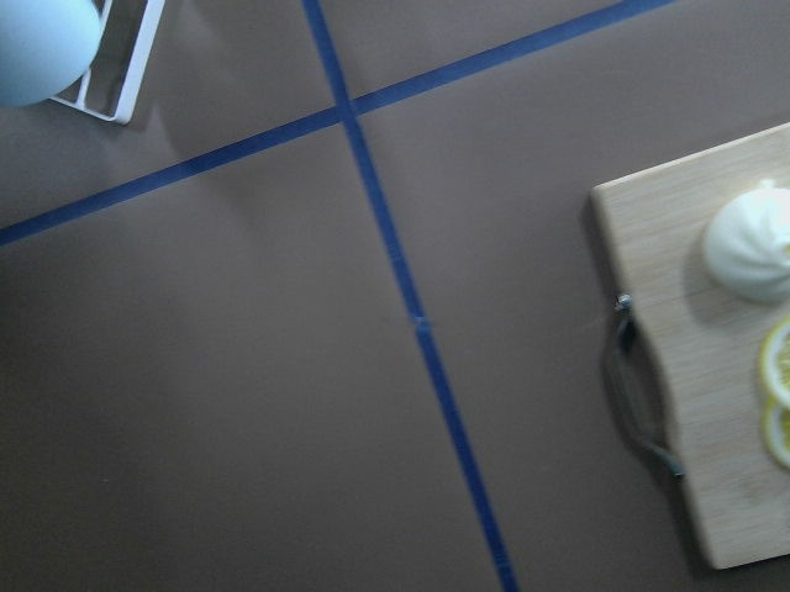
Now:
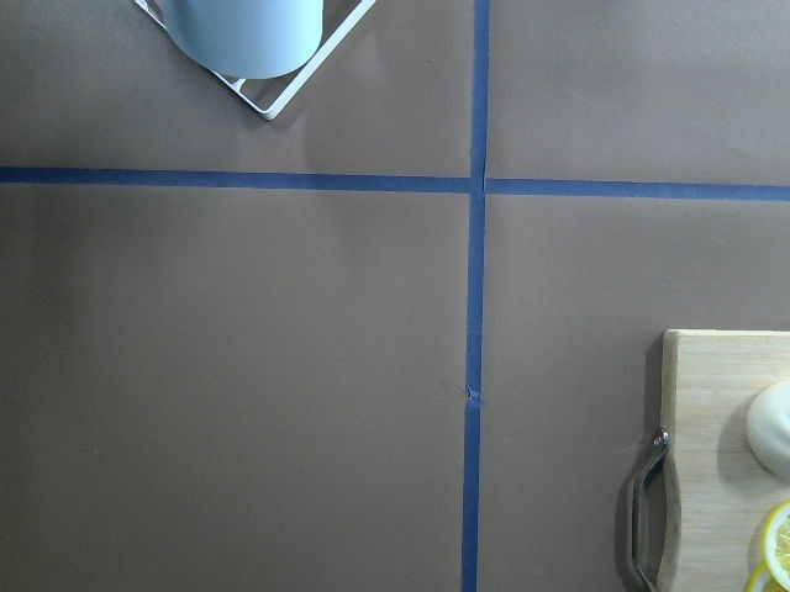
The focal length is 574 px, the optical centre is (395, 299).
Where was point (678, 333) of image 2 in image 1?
[602, 188]
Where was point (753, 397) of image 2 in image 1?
[704, 228]
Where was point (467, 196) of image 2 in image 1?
[340, 125]
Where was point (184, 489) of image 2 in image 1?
[185, 494]
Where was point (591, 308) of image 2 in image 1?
[507, 193]
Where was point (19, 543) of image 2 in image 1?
[68, 582]
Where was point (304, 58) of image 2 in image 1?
[89, 56]
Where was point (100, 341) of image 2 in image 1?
[63, 386]
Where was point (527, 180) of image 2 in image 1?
[395, 85]
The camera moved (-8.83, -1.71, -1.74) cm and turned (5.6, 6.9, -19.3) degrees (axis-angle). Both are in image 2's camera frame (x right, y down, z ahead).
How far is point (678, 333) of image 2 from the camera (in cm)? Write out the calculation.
Same point in image 1: (602, 188)
Lens distortion: small
With the camera's turn undone = (602, 188) rotated by (-5.6, -6.9, 19.3) degrees = (541, 307)
Parallax in x = 541 - 678 = -137 px
Pixels from centre = 541 - 395 = 146 px
Depth = (focal length × move right - pixels from centre × move ahead) / parallax = (574 × (-8.83) - 146 × (-1.74)) / (-137) = (-5068.42 - (-254.04)) / (-137) = -4814.38 / (-137) = 35.1 cm
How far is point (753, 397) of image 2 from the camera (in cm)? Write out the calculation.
Same point in image 1: (704, 228)
Lens distortion: small
With the camera's turn undone = (704, 228) rotated by (-5.6, -6.9, 19.3) degrees = (618, 375)
Parallax in x = 618 - 753 = -135 px
Pixels from centre = 618 - 395 = 223 px
Depth = (focal length × move right - pixels from centre × move ahead) / parallax = (574 × (-8.83) - 223 × (-1.74)) / (-135) = (-5068.42 - (-388.02)) / (-135) = -4680.4 / (-135) = 34.7 cm
